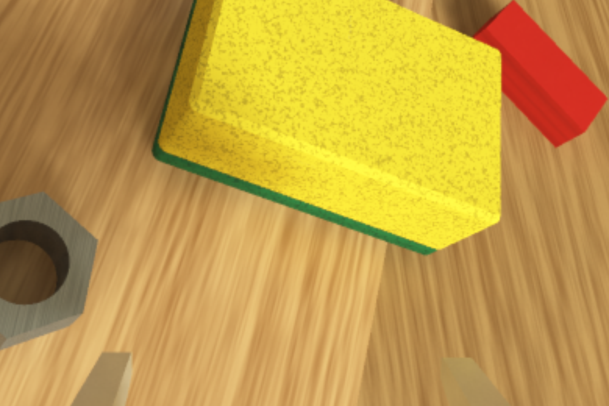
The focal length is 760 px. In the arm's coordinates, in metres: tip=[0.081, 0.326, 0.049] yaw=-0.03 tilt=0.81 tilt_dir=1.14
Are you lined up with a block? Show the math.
Block: at (541, 75)
Where the gripper would land, going straight down: (214, 389)
Error right in the picture ≈ 0.124 m
Error up in the picture ≈ 0.120 m
Picture right, in the arm's axes = (cos(yaw), sin(yaw)) = (cos(-0.03), sin(-0.03)) = (1.000, -0.030)
Picture up, in the arm's axes = (-sin(yaw), cos(yaw)) = (0.030, 1.000)
Move = error right × picture right + error up × picture up = 0.124 × (1.000, -0.030) + 0.120 × (0.030, 1.000) = (0.128, 0.116) m
Target = tip + move = (0.081, 0.326) + (0.128, 0.116) = (0.209, 0.442) m
Distance to move = √(0.128² + 0.116²) = 0.173 m
Lined up (within 0.02 m)? 0.173 ≥ 0.02, so no
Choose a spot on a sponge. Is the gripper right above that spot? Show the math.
Sponge: at (334, 103)
Where the gripper would land, going straight down: (214, 389)
Error right in the picture ≈ 0.020 m
Error up in the picture ≈ 0.074 m
Picture right, in the arm's axes = (cos(yaw), sin(yaw)) = (cos(-0.03), sin(-0.03)) = (1.000, -0.030)
Picture up, in the arm's axes = (-sin(yaw), cos(yaw)) = (0.030, 1.000)
Move = error right × picture right + error up × picture up = 0.020 × (1.000, -0.030) + 0.074 × (0.030, 1.000) = (0.022, 0.073) m
Target = tip + move = (0.081, 0.326) + (0.022, 0.073) = (0.103, 0.399) m
Distance to move = √(0.022² + 0.073²) = 0.076 m
Lined up (within 0.02 m)? 0.076 ≥ 0.02, so no
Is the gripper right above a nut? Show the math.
Nut: at (39, 231)
Where the gripper would land, going straight down: (214, 389)
Error right in the picture ≈ -0.053 m
Error up in the picture ≈ 0.033 m
Picture right, in the arm's axes = (cos(yaw), sin(yaw)) = (cos(-0.03), sin(-0.03)) = (1.000, -0.030)
Picture up, in the arm's axes = (-sin(yaw), cos(yaw)) = (0.030, 1.000)
Move = error right × picture right + error up × picture up = -0.053 × (1.000, -0.030) + 0.033 × (0.030, 1.000) = (-0.052, 0.035) m
Target = tip + move = (0.081, 0.326) + (-0.052, 0.035) = (0.029, 0.361) m
Distance to move = √((-0.052)² + 0.035²) = 0.063 m
Lined up (within 0.02 m)? 0.063 ≥ 0.02, so no
